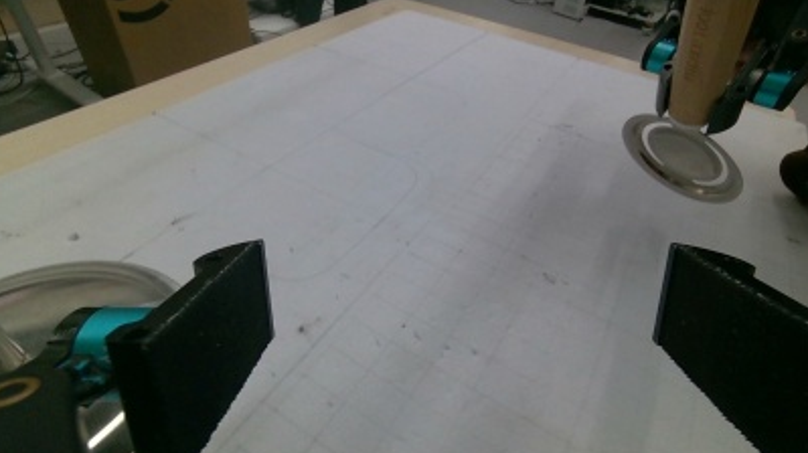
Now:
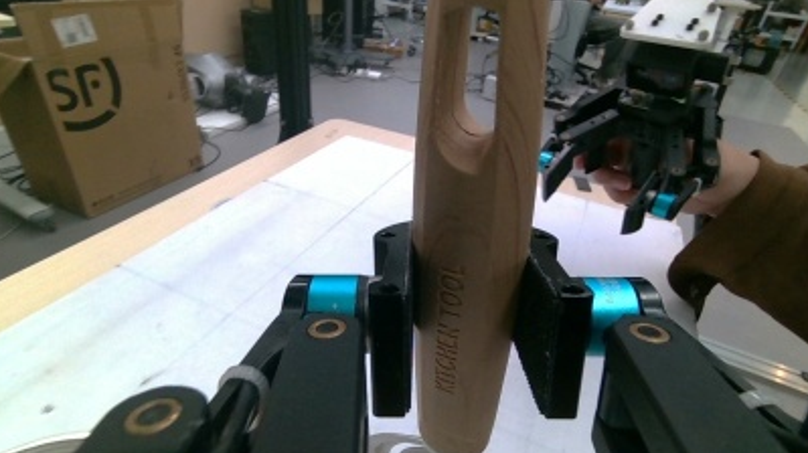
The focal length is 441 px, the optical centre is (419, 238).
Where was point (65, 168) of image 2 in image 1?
[123, 62]
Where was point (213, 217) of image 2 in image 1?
[257, 75]
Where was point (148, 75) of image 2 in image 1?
out of view
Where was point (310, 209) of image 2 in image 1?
[363, 74]
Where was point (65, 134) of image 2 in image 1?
[120, 24]
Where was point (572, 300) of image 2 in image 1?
on the gripper
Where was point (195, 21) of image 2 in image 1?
out of view
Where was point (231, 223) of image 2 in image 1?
[276, 82]
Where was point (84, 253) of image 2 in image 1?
[120, 101]
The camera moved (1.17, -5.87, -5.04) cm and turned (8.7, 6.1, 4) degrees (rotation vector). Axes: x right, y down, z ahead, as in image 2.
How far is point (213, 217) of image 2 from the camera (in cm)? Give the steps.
In image 1: (257, 75)
Lens distortion: small
With the camera's turn undone = (257, 75) rotated by (-8.7, -6.1, -4) degrees = (201, 155)
Disparity in y = 155 - 217 = -62 px
Pixels from centre = 155 - 238 = -83 px
Depth = (focal length × move down - pixels from centre × move ahead) / disparity = (441 × (-5.87) - (-83) × (-5.04)) / (-62) = (-2588.67 - 418.32) / (-62) = -3006.99 / (-62) = 48.5 cm
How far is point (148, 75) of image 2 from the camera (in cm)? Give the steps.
In image 1: out of view, so can't triangulate
Depth ≈ 155.0 cm
